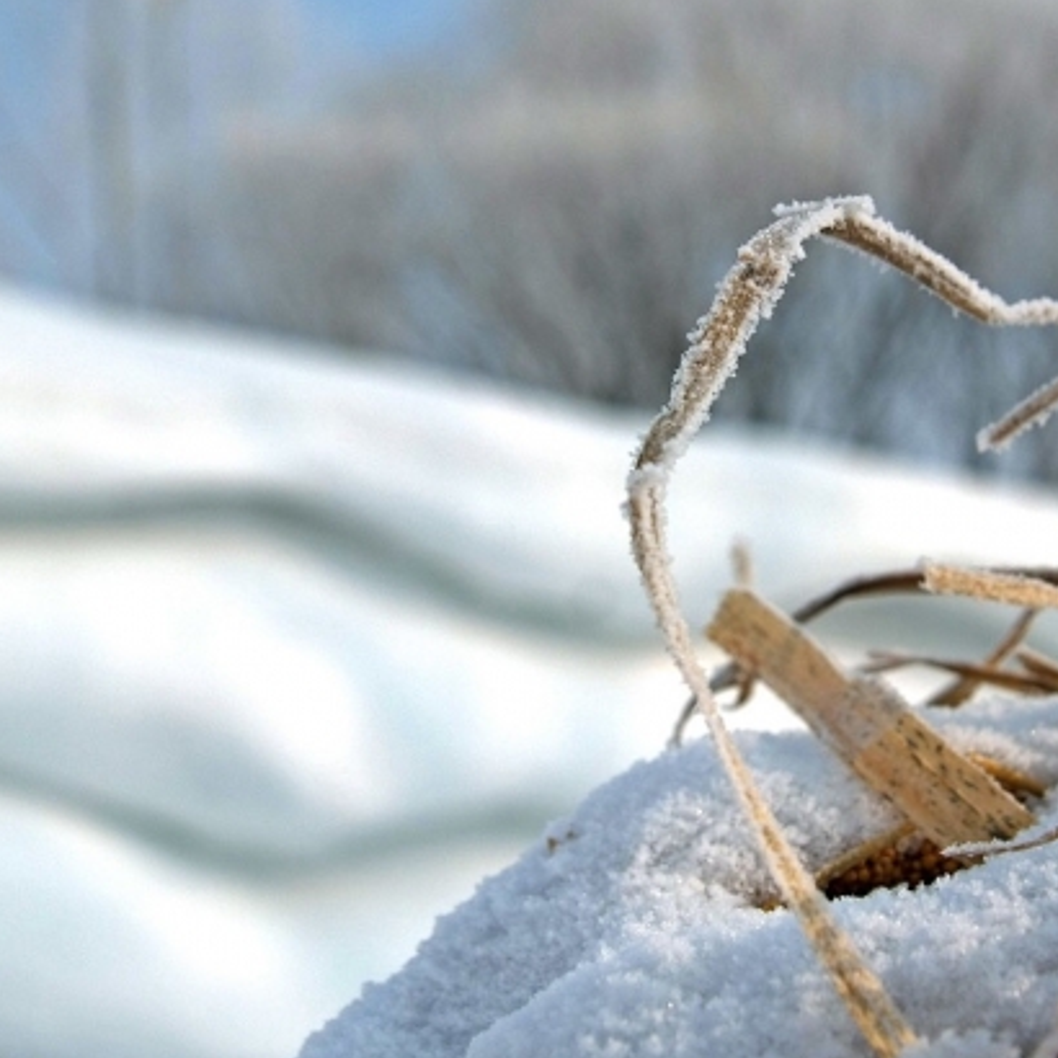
the depth at the frost-covered straw located at [692, 414]? Tell me briefly.
Answer: That's 32.6 centimetres.
